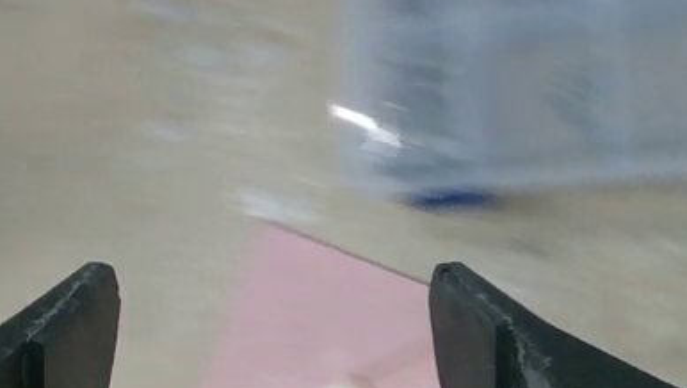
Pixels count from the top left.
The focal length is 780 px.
Between the point at (52, 260) and the point at (652, 251), the one closer to the camera is the point at (652, 251).
From where the picture was taken, the point at (24, 207) is about 0.44 m away.
Looking through the camera, the point at (433, 175) is about 0.31 m away.
Checking the point at (556, 337) against the point at (198, 194), the farther from the camera turns out to be the point at (198, 194).
Looking through the camera, the point at (584, 209) is about 0.31 m away.
